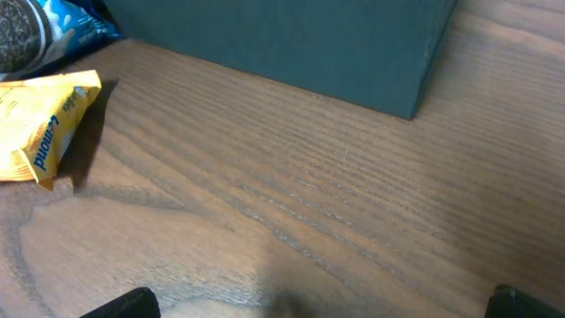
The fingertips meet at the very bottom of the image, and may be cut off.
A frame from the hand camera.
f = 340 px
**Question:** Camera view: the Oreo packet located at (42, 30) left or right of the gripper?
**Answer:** Left.

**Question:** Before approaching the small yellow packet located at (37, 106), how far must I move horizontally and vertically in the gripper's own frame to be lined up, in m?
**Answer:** 0.148 m left, then 0.037 m up.

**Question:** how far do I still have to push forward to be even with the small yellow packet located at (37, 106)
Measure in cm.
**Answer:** 10.5 cm.

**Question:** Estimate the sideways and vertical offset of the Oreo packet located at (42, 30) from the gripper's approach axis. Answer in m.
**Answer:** 0.167 m left, then 0.073 m up.

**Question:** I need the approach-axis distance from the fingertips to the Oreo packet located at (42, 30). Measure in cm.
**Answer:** 14.9 cm.

